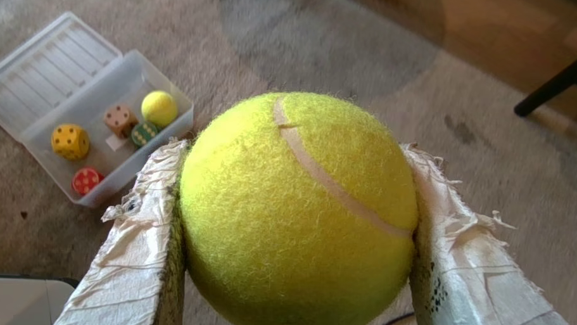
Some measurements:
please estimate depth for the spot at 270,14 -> 925 mm
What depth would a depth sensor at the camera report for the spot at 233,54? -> 875 mm
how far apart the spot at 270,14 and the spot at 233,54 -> 136 mm
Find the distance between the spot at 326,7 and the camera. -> 948 mm
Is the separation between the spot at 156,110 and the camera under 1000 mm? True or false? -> True
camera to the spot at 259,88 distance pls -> 851 mm
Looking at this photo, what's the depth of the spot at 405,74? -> 896 mm
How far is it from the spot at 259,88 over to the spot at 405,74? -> 314 mm
